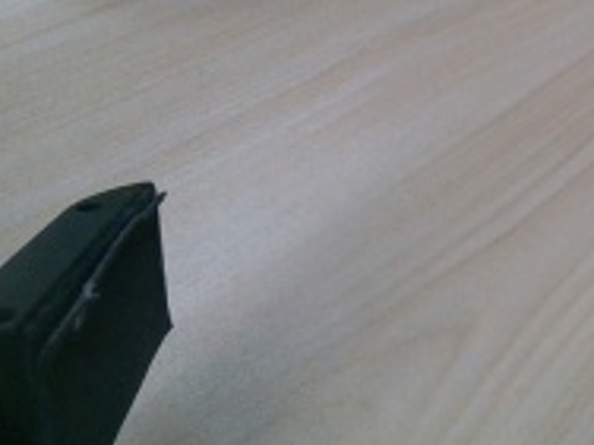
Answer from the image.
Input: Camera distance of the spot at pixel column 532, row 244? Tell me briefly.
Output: The spot at pixel column 532, row 244 lies at roughly 6.9 inches from the camera.
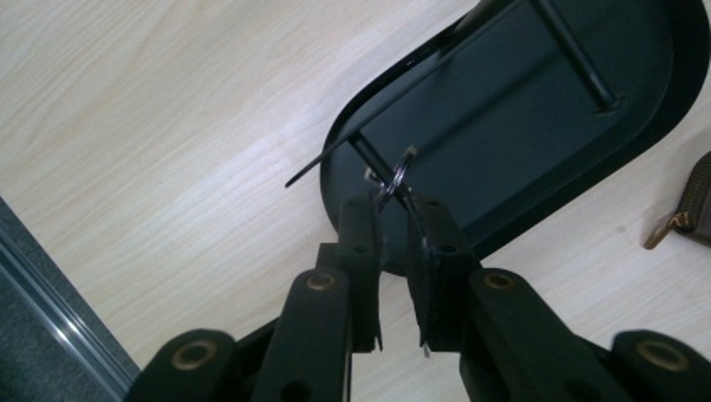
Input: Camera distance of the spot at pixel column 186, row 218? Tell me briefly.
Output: The spot at pixel column 186, row 218 lies at roughly 11.8 inches from the camera.
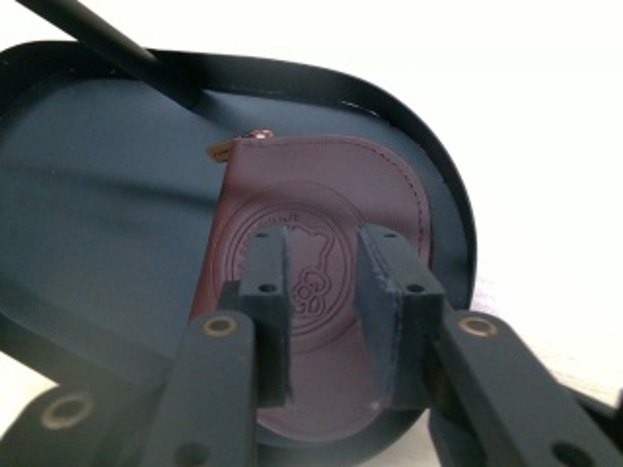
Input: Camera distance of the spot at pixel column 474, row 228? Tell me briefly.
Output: The spot at pixel column 474, row 228 lies at roughly 5.8 inches from the camera.
